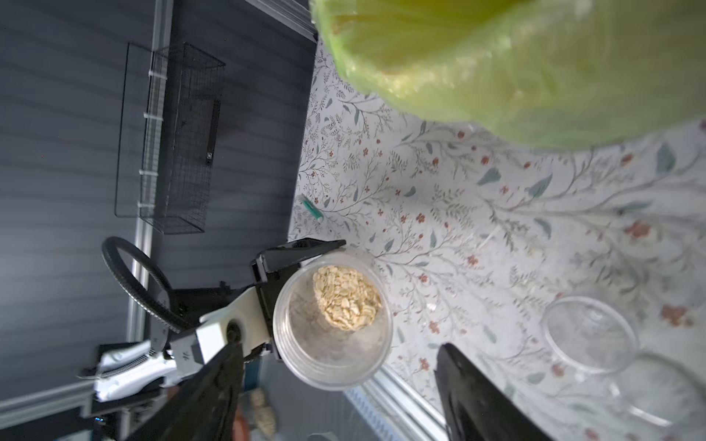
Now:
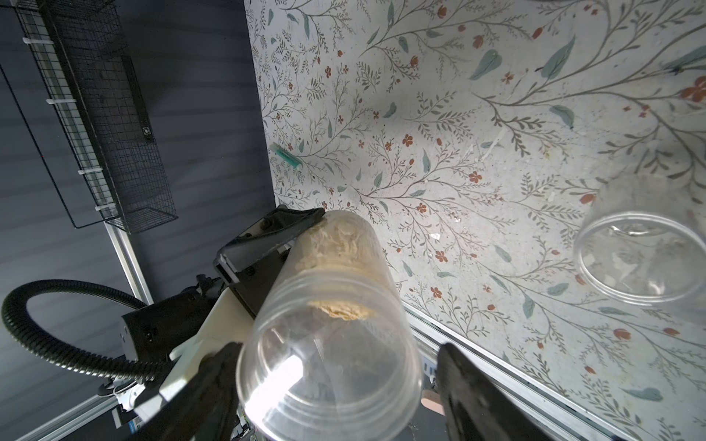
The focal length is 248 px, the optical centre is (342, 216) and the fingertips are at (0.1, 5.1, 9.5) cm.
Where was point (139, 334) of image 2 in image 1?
[175, 306]
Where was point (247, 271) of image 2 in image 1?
[274, 274]
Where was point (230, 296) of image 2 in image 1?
[253, 293]
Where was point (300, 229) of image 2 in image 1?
[325, 249]
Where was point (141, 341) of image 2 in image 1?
[175, 311]
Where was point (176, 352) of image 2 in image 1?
[205, 317]
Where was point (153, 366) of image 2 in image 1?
[185, 323]
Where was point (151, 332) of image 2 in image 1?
[183, 308]
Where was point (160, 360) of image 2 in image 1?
[189, 322]
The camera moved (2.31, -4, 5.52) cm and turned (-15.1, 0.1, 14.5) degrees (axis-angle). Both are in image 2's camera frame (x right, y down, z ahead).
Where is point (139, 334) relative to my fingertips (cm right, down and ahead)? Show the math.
Match in image 1: (175, 306)
Lens distortion: small
Without the rotation = (175, 306) rotated by (15.1, -0.1, -14.5) degrees = (205, 273)
Disparity in x = 205 - 139 = 66 px
Pixels from centre = 205 - 342 = -137 px
Depth = (focal length × move right - pixels from centre × move ahead) / disparity = (248 × 2.31 - (-137) × 5.52) / 66 = (572.88 - (-756.24)) / 66 = 1329.12 / 66 = 20.1 cm
Right of the camera ≈ -16.4 cm
Down from the camera ≈ 9.0 cm
From the fingertips = (right, down, depth) - fingertips = (-16.4, 9.0, 20.1) - (0.1, 5.1, 9.5) = (-16.5, 3.9, 10.6) cm
Is that point where the fingertips would close? no
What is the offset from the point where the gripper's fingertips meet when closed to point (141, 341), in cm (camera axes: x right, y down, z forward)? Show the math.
Match in image 1: (175, 311)
Lens distortion: small
Without the rotation = (175, 311) rotated by (15.1, -0.1, -14.5) degrees = (207, 277)
Disparity in x = 207 - 141 = 66 px
Pixels from centre = 207 - 342 = -135 px
Depth = (focal length × move right - pixels from centre × move ahead) / disparity = (248 × 2.31 - (-135) × 5.52) / 66 = (572.88 - (-745.2)) / 66 = 1318.08 / 66 = 20.0 cm
Right of the camera ≈ -16.2 cm
Down from the camera ≈ 9.5 cm
From the fingertips = (right, down, depth) - fingertips = (-16.2, 9.5, 20.0) - (0.1, 5.1, 9.5) = (-16.3, 4.4, 10.5) cm
Is that point where the fingertips would close? no
